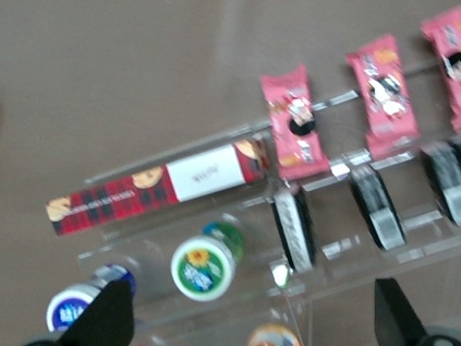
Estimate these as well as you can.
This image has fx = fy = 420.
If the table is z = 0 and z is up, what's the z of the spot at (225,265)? 0.171 m.
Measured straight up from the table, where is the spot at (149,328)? 0.036 m.
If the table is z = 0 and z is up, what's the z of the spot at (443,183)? 0.143 m.
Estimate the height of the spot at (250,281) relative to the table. 0.016 m.
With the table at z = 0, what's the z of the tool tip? 0.386 m.
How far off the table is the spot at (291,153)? 0.065 m.
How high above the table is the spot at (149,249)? 0.017 m.
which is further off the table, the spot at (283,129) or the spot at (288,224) The spot at (288,224).
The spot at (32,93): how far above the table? 0.000 m.
